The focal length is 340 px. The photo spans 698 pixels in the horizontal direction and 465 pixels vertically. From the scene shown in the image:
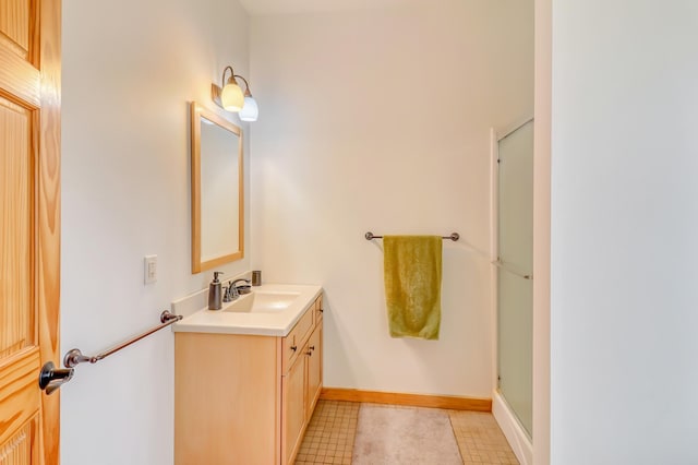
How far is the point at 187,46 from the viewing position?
1655 mm

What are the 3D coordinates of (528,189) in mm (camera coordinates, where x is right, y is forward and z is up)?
(957, 1796, 230)

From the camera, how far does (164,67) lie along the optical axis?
1.48m

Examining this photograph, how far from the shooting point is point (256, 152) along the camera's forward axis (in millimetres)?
2418

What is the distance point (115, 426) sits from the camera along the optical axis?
48.1 inches

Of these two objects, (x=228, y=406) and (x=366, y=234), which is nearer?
(x=228, y=406)

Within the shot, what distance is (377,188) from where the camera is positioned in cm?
234

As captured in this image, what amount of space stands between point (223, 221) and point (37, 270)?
127 cm

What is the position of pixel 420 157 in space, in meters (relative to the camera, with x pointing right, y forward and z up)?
(0.49, 2.30, 0.51)

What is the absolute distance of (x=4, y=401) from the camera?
0.66 m

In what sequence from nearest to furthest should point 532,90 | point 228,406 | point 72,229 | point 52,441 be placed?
point 52,441 < point 72,229 < point 228,406 < point 532,90

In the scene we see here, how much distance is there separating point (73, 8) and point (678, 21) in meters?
1.94

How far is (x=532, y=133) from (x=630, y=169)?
0.70m

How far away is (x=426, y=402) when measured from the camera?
2.31 m

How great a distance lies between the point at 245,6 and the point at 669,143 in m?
2.45

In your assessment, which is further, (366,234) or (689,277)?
(366,234)

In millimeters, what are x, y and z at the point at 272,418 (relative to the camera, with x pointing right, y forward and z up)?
(-343, 1503, -830)

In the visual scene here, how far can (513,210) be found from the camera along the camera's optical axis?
79.2 inches

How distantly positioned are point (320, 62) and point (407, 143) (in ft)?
2.74

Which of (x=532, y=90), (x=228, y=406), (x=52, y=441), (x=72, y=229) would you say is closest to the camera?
(x=52, y=441)

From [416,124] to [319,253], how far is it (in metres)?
1.12

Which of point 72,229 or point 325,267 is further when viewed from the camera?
point 325,267

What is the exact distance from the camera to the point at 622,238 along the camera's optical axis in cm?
113
